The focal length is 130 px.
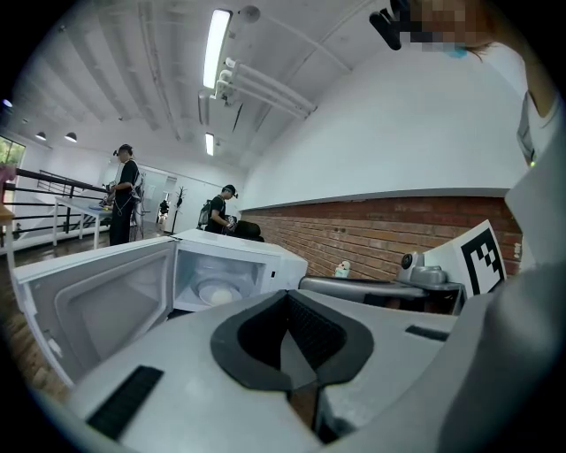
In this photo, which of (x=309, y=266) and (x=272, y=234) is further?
(x=272, y=234)

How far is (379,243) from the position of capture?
71.3 centimetres

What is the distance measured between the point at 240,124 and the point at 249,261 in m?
3.298

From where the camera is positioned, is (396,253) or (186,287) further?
(396,253)

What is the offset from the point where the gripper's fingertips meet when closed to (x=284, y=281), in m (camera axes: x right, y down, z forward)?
(-0.006, 0.139, 0.318)

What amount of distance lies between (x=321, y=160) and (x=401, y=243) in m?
0.968

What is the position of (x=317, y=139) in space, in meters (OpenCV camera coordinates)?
(0.368, -0.948, 1.314)

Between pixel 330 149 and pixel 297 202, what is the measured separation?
62.2 cm

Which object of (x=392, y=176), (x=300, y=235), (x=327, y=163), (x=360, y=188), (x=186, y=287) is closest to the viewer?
(x=186, y=287)

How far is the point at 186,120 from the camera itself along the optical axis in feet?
8.710

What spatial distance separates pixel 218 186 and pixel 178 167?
1.605m

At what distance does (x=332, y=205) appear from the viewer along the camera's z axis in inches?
44.42

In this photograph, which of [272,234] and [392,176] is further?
[272,234]

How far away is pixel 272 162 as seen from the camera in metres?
2.490

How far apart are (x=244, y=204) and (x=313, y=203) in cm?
302.5

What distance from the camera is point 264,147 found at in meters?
3.279

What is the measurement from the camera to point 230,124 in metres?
2.205

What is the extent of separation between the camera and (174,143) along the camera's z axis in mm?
3510

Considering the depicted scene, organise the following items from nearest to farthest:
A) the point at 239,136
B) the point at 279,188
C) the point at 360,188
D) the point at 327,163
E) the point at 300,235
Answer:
1. the point at 360,188
2. the point at 327,163
3. the point at 300,235
4. the point at 279,188
5. the point at 239,136

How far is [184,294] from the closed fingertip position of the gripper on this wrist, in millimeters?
484

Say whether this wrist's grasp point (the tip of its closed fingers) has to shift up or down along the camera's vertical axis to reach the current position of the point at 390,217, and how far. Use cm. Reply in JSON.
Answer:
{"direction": "up", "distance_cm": 9.8}

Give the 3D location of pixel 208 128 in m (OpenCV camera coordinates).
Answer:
(-1.694, -2.156, 2.384)

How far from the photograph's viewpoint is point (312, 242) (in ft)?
4.110

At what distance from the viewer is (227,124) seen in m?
2.210

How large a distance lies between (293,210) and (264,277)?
1311mm

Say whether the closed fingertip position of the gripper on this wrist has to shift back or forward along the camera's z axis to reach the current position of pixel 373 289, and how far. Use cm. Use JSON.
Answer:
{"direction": "back", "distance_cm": 2.8}

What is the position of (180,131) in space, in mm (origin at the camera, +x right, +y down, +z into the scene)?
(-3245, -2947, 3076)
